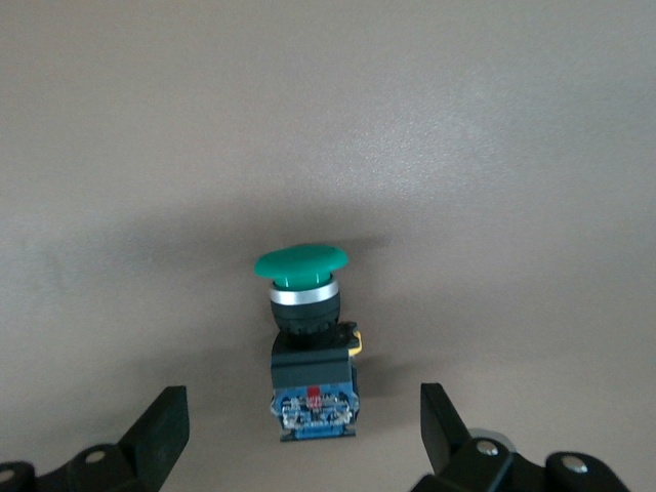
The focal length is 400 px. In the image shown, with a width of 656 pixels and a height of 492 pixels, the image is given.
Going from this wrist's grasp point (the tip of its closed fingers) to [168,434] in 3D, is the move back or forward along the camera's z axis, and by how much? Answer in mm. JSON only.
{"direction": "back", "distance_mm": 33}

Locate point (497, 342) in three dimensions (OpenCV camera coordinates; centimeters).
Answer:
(7.9, 4.5, 18.8)

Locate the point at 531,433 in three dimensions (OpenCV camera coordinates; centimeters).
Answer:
(9.9, 9.1, 19.3)

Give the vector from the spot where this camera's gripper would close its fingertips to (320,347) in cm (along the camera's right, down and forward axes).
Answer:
(0.7, -1.7, 0.4)

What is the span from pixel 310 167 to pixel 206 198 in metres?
0.05

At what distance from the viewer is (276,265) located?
16.9 cm

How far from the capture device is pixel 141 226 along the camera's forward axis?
18.2 cm

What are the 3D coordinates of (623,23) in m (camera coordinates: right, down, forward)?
(0.126, -0.097, 0.170)

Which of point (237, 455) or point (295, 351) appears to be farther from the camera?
point (237, 455)

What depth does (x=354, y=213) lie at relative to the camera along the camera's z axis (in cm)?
18.1

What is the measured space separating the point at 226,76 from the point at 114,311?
120 millimetres

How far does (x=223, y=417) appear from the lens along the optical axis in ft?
0.64

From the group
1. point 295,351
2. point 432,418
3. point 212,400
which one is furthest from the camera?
point 212,400

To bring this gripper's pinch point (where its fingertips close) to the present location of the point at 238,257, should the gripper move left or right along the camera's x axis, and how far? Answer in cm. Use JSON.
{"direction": "left", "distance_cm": 3.2}

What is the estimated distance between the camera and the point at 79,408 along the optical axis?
0.633 ft

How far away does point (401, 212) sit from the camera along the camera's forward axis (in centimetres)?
18.0

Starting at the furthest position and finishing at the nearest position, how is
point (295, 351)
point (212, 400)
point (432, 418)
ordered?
point (212, 400) → point (295, 351) → point (432, 418)

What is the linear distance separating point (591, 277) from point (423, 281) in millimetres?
79

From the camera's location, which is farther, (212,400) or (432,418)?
(212,400)

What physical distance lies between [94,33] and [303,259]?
13.5cm

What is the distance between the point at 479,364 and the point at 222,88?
0.570 feet

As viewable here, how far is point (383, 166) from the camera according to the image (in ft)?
0.58

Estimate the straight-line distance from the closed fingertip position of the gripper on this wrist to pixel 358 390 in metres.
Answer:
0.04

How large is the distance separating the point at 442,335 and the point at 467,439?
0.08 metres

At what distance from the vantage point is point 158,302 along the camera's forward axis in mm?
186

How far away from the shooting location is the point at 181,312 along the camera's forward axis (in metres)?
0.19
